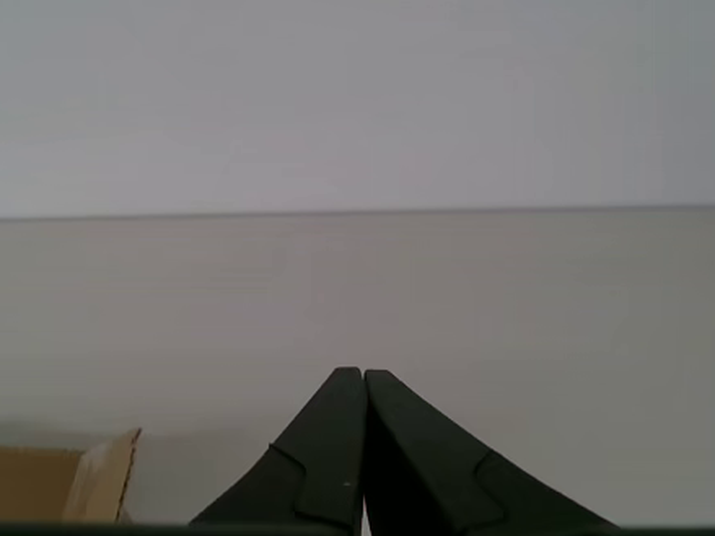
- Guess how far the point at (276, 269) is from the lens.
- 0.584 m
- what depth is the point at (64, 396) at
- 0.479 m
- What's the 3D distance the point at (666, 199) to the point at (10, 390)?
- 0.617 m
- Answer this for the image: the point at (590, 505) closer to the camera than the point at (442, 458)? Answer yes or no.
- no
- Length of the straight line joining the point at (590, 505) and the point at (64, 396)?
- 0.395 m
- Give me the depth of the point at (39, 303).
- 0.546 m
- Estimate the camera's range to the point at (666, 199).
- 0.632 m
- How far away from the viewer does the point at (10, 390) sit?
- 0.481 m
